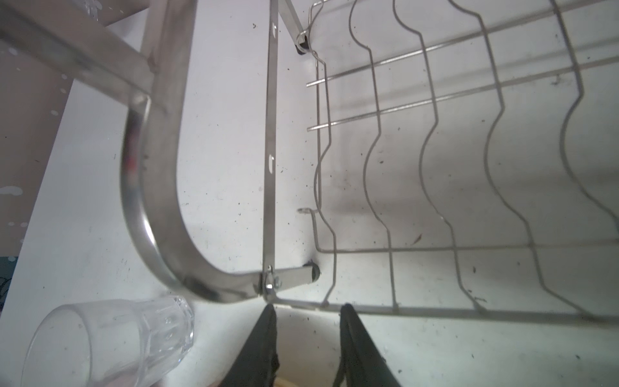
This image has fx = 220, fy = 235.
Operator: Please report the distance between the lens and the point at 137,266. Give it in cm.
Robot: 27.0 cm
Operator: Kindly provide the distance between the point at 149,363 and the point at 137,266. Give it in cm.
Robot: 12.9 cm
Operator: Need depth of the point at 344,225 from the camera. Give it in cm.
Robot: 19.2 cm
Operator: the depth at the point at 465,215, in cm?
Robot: 16.2 cm
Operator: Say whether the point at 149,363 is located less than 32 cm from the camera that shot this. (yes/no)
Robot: yes
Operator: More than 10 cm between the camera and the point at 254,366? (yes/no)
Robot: no
